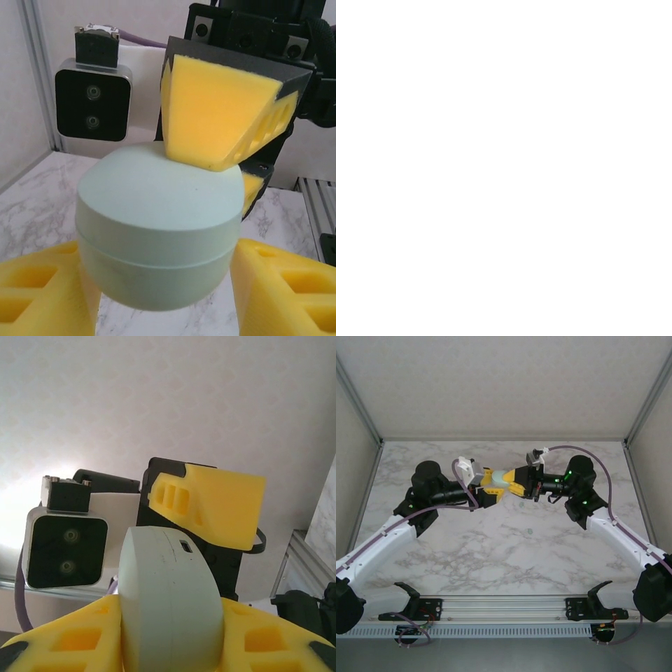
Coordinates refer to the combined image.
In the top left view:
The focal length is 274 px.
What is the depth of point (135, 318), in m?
0.407
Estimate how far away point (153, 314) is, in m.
0.413
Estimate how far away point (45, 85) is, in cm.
76.5
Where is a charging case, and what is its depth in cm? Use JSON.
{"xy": [156, 224], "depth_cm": 5.7}
